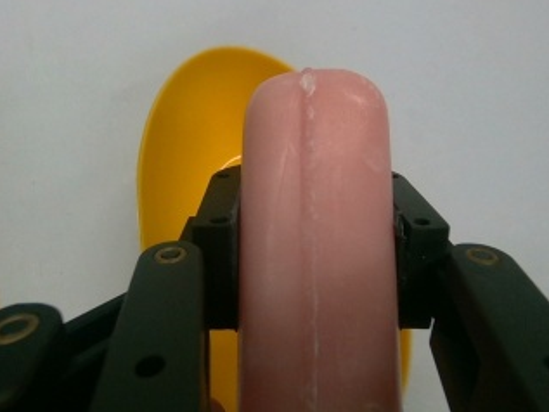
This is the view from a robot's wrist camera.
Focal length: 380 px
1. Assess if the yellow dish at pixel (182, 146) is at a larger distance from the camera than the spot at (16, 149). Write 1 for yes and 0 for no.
0
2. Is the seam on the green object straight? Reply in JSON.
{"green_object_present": false, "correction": "the object with the seam is pink", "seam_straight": true}
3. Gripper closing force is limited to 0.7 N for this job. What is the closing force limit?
The closing force limit is 0.7 N.
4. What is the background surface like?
It is a plain, pale grey or white surface.
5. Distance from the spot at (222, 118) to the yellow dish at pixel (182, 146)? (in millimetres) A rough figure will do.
Around 18 mm, point to point.
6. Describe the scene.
A black gripper holds a smooth pink object with rounded corners and a seam running along it. Behind it is a glossy yellow-orange dish with a rounded edge. The background is a plain, pale surface.
